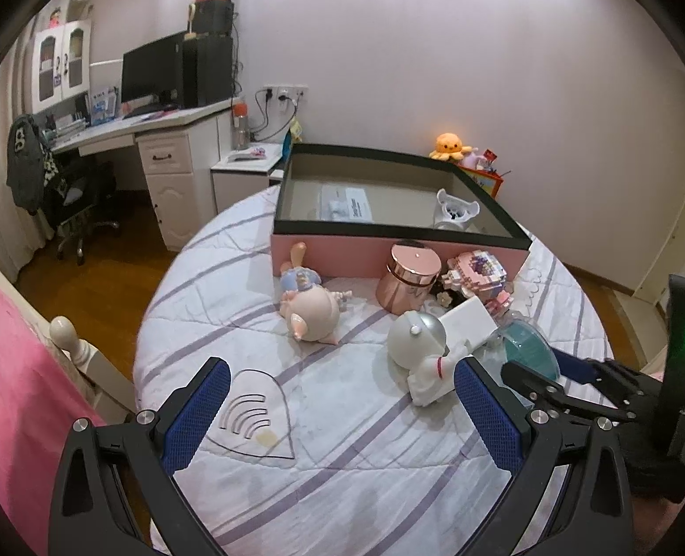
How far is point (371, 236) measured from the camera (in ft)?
0.76

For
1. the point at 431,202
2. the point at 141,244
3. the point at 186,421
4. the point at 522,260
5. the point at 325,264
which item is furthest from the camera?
the point at 141,244

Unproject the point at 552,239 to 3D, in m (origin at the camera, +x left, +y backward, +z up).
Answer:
(-1.514, -1.514, 0.280)

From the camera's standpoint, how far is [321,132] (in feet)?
4.29

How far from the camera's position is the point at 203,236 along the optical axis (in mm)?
280

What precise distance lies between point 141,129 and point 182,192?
37.6cm

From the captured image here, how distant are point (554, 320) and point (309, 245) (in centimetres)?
29.2

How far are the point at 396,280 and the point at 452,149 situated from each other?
1.20 metres

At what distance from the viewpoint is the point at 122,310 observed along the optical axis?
0.95 metres

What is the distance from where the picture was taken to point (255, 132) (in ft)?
4.29

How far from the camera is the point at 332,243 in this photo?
0.23m

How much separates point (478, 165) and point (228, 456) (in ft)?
5.08

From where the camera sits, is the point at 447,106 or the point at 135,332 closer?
the point at 135,332

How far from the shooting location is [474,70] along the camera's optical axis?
0.95m

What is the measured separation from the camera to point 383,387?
0.18 m

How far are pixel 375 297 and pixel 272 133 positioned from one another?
140.5cm

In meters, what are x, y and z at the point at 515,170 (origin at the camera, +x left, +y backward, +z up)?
(-1.022, -1.271, 0.637)

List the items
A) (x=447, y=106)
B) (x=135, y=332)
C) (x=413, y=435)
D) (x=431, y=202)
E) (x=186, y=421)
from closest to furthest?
(x=186, y=421)
(x=413, y=435)
(x=431, y=202)
(x=135, y=332)
(x=447, y=106)

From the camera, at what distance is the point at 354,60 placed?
102.3 centimetres

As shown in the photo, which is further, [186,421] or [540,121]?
[540,121]

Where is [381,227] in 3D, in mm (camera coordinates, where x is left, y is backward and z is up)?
(-33, -226, 43)

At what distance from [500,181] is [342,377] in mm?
1363

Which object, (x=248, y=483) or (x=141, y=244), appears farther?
(x=141, y=244)
